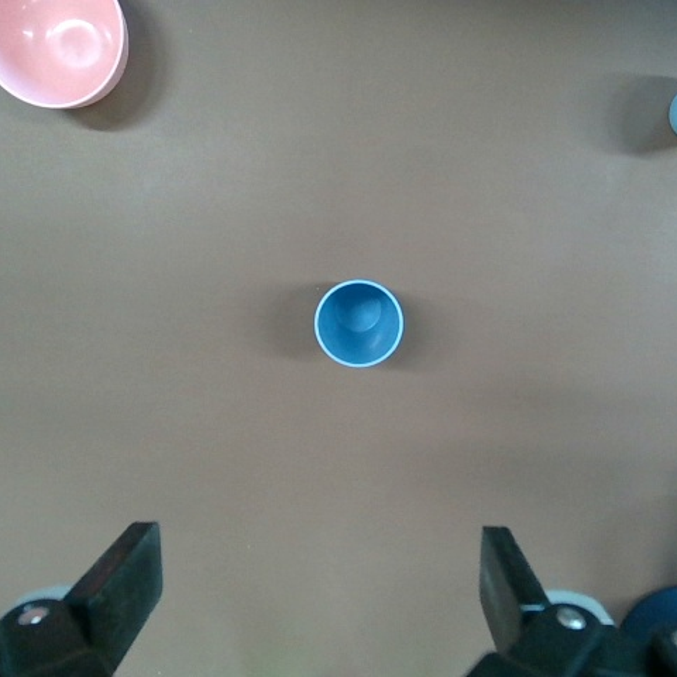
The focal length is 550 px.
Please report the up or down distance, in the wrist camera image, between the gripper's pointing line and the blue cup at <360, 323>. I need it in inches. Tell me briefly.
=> Go 1.1 inches up.
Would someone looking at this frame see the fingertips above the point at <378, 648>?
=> Yes.
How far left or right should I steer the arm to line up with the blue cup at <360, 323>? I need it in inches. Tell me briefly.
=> Close to 0.5 inches right.
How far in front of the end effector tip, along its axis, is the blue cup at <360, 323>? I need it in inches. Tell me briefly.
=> Around 17.1 inches to go.
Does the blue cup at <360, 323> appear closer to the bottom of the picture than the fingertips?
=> No.
